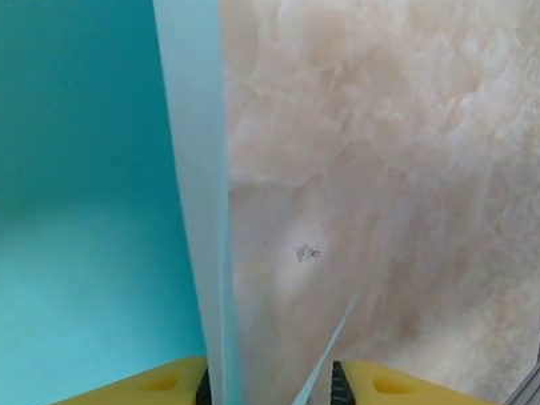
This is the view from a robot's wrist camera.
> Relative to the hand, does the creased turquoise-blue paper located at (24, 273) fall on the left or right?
left
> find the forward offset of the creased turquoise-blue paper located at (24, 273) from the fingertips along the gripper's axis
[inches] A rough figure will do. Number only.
1
